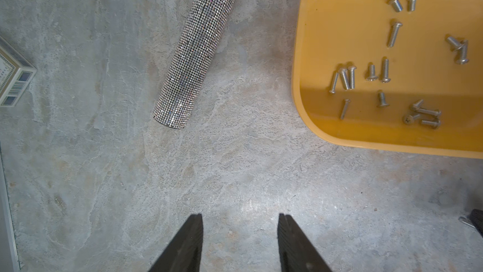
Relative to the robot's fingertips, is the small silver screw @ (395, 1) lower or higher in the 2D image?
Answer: In the 2D image, the small silver screw @ (395, 1) appears higher than the robot's fingertips.
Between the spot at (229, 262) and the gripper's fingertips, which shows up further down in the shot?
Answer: In the shot, the spot at (229, 262) appears further down.
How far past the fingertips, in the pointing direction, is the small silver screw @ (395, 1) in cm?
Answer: Around 16.1 cm forward.
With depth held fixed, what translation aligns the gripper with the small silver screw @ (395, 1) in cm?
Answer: It needs 16.0 cm right and 9.8 cm up.
